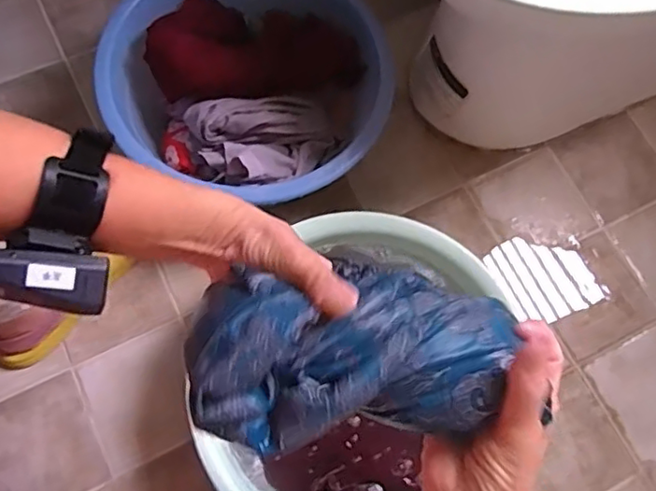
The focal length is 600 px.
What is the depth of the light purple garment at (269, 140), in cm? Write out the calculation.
Edges: (189, 145), (338, 138)
Physical span ~ 18.2 cm
Span in pixels = sqrt((338 - 189)**2 + (145 - 138)**2) = 149 px
Depth = focal length * physical span / span in pixels = 600 * 18.2 / 149 = 73.3 cm
